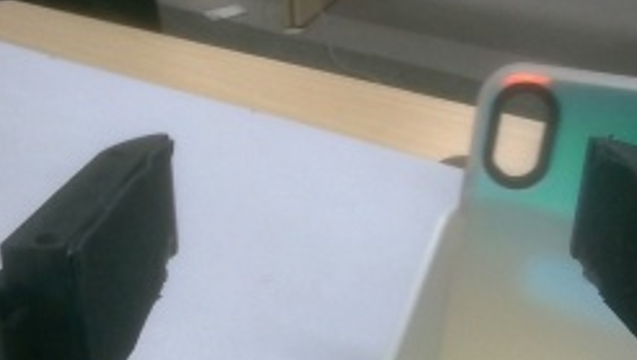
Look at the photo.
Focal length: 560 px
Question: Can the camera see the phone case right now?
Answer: yes

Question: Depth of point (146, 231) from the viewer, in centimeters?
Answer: approximately 8.4 centimetres

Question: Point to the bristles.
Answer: I can't find the bristles in this picture.

